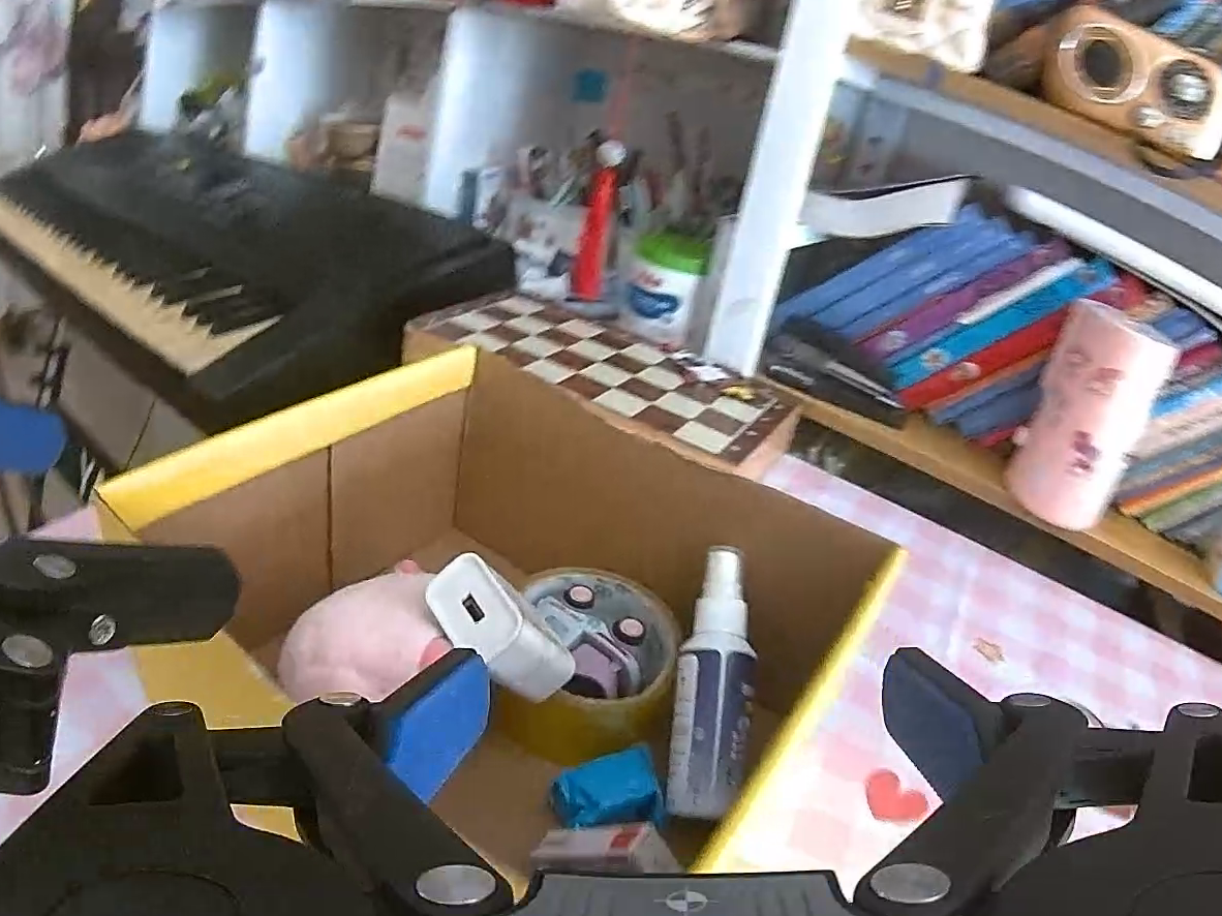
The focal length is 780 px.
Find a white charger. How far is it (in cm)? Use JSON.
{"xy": [494, 621], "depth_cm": 26.0}
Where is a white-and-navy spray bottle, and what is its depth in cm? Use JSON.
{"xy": [710, 700], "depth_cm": 29.7}
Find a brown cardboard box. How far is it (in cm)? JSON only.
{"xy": [598, 501], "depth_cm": 37.1}
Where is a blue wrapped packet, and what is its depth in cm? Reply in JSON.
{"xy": [606, 787], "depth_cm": 28.0}
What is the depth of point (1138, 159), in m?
0.42
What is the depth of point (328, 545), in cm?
34.0
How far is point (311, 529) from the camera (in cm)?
32.4
